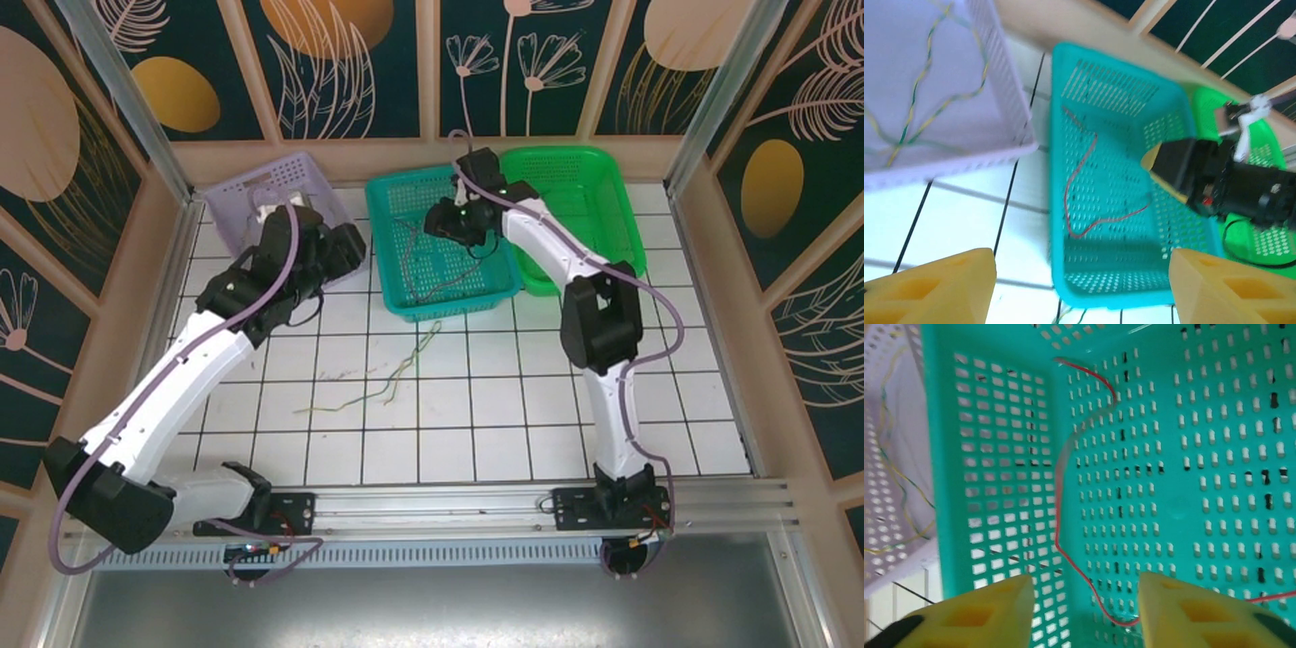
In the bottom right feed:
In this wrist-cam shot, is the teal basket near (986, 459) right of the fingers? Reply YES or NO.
NO
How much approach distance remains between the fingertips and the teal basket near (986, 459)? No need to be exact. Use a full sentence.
The gripper's remaining advance to be level with the teal basket near (986, 459) is 12 cm.
